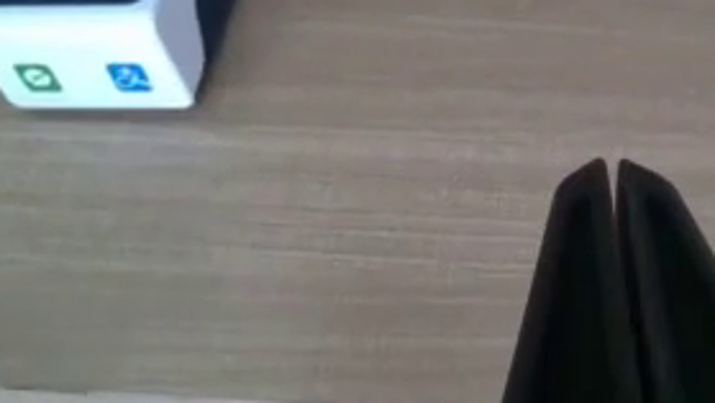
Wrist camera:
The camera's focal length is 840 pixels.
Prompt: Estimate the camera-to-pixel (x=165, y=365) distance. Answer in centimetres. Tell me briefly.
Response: That's 36.7 cm.

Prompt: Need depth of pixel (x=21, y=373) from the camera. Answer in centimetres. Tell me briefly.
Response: Depth: 38.0 cm.

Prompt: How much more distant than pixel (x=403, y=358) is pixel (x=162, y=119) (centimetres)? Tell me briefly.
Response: Around 10.3 cm, I think.

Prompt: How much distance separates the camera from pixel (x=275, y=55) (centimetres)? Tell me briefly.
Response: Depth: 46.1 cm.

